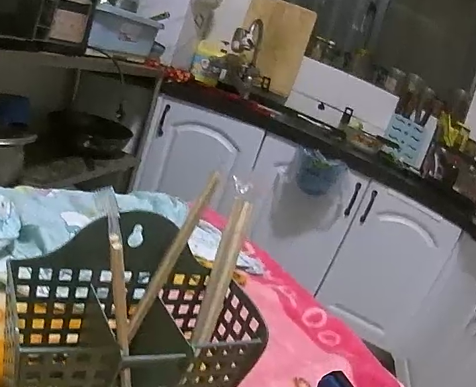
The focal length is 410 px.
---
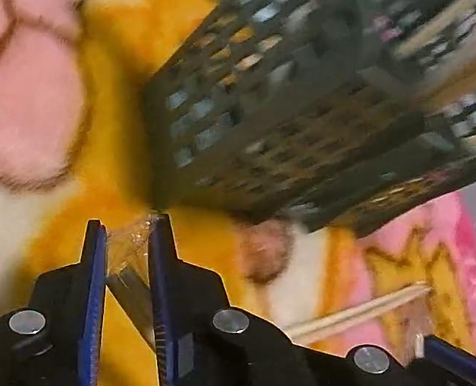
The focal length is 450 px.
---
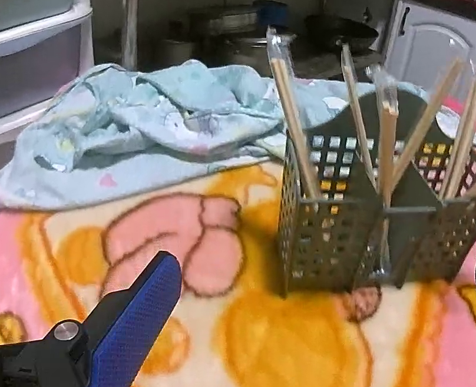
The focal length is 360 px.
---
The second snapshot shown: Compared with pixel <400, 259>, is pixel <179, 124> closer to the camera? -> Yes
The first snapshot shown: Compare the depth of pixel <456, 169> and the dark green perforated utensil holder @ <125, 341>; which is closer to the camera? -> The dark green perforated utensil holder @ <125, 341>
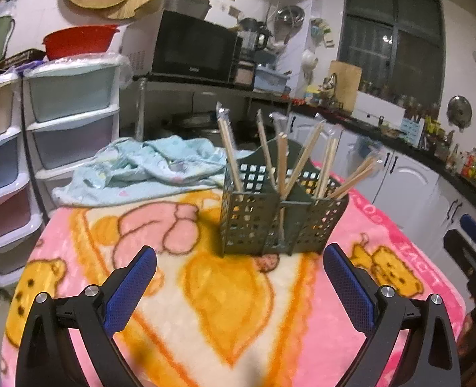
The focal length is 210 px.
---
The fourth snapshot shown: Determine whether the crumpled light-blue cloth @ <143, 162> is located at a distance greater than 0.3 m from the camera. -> Yes
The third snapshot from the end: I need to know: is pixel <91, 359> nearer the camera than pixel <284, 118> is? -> Yes
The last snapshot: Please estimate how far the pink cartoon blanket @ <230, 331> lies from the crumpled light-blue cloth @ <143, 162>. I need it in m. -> 0.37 m
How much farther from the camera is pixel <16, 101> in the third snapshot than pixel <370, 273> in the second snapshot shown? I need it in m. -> 0.29 m
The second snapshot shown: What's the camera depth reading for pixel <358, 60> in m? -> 0.13 m
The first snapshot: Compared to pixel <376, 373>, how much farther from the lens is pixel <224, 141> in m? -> 1.01 m
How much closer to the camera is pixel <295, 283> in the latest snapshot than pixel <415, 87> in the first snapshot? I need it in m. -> 1.58 m
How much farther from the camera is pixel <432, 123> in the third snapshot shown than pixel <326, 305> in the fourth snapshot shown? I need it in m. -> 0.04 m
